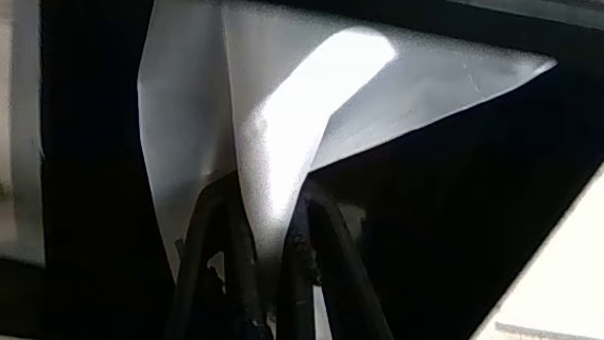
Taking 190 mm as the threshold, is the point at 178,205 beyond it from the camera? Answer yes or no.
no
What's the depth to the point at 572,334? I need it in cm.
Roughly 26.7 cm.
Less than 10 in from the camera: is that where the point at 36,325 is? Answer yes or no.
yes
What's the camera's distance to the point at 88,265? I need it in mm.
The point at 88,265 sits about 192 mm away.
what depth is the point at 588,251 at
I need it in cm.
Around 23.7 cm.
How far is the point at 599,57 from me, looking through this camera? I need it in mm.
The point at 599,57 sits about 100 mm away.
